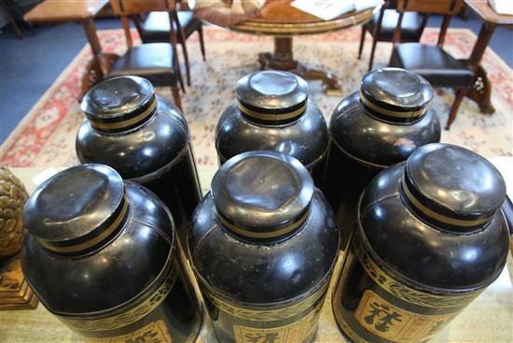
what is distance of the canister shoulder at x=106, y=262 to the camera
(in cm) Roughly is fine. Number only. 75
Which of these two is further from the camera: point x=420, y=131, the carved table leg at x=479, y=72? carved table leg at x=479, y=72
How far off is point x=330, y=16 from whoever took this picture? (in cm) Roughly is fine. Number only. 219
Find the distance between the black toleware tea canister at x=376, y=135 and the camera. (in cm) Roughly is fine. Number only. 94
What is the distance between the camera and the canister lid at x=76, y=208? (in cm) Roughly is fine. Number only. 73
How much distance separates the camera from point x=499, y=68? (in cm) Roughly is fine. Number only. 320
